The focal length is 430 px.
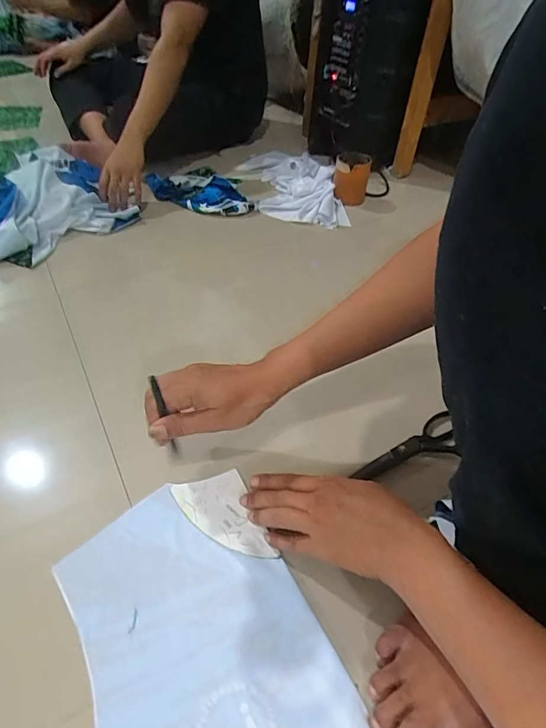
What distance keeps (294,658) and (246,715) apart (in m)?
0.058

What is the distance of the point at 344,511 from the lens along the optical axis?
1.352 feet

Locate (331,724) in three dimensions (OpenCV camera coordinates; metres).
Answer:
(0.049, 0.297, 0.356)

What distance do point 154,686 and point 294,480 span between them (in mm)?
217

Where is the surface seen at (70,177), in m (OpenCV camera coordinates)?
(-0.420, -0.386, 0.895)

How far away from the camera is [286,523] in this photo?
0.434 meters

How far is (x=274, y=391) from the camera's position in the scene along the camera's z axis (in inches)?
17.83

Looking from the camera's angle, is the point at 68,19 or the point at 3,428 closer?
the point at 3,428

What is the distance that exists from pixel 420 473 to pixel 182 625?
31.7cm

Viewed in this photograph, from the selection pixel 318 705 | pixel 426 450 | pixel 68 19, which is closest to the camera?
pixel 318 705

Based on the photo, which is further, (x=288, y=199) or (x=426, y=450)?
(x=288, y=199)

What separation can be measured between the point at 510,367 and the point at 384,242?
0.835 m

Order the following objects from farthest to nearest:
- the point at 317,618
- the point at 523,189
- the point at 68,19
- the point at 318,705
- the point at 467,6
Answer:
1. the point at 68,19
2. the point at 467,6
3. the point at 317,618
4. the point at 318,705
5. the point at 523,189

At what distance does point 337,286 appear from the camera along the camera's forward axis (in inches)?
42.61

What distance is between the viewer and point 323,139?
121.8 cm

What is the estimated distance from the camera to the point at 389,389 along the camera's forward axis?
0.621 meters

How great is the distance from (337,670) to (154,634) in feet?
0.549

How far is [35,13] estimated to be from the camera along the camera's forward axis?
1543mm

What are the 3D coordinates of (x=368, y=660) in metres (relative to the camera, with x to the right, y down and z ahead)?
(0.088, 0.274, 0.399)

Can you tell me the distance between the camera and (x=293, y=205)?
1.017m

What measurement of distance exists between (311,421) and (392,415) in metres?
0.115

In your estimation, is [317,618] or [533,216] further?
[317,618]

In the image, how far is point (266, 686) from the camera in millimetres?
373
